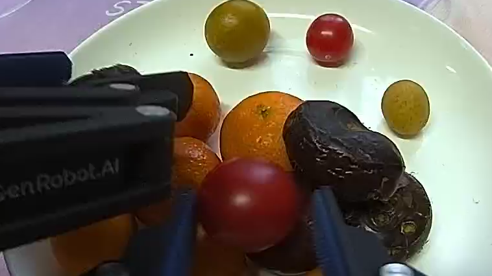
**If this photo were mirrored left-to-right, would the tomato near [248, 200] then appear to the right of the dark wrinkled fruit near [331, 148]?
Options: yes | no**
yes

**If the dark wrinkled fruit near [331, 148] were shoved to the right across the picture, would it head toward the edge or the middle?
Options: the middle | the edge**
the edge

